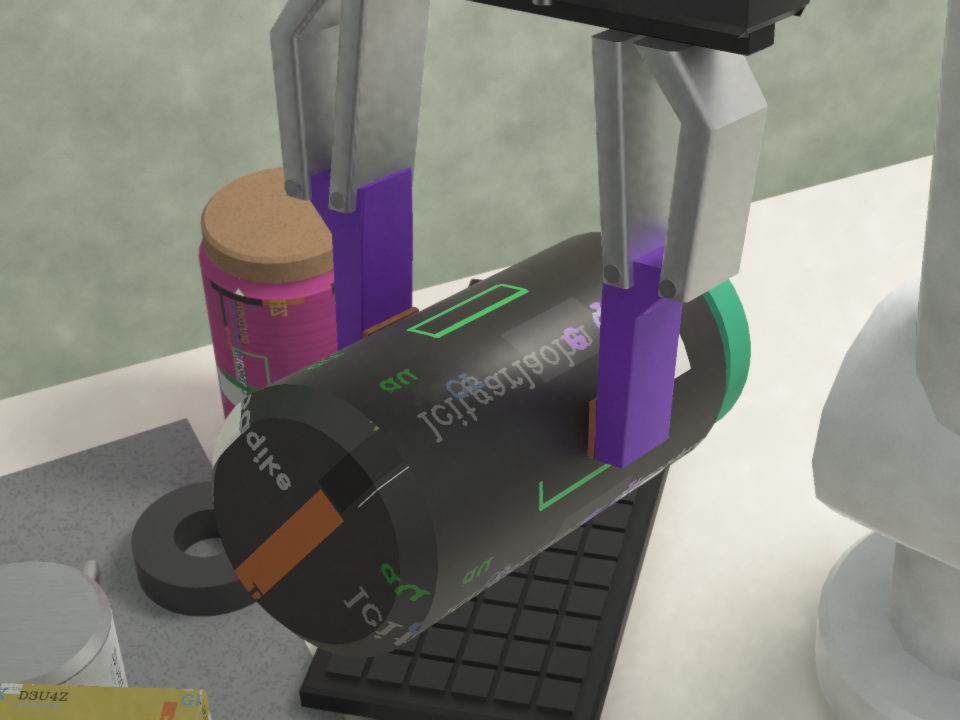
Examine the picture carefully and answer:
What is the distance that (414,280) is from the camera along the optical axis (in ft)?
5.119

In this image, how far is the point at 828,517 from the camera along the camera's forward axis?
1.051 meters

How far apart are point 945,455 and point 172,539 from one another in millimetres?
375

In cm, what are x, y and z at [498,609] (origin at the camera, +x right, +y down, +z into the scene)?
(0.8, 11.2, 99.0)

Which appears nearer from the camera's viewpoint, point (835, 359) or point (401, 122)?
point (401, 122)

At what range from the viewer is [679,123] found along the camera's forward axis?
51.2 centimetres

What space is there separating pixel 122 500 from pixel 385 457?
61.9 cm

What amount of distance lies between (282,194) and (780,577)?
29.2 centimetres

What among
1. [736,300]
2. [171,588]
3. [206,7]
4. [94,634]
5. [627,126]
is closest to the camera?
[627,126]

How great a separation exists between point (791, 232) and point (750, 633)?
30.6 cm

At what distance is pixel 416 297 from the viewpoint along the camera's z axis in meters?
1.198

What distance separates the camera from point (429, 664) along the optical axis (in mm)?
966

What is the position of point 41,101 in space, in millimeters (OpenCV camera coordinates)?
(-273, -161, 1370)

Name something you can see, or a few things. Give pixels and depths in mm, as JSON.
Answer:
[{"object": "jar", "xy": [446, 450], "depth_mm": 494}]

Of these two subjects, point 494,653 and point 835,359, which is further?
point 835,359

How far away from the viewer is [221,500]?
1.691 feet

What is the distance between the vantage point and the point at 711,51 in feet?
1.601

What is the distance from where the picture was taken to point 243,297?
1.000 meters
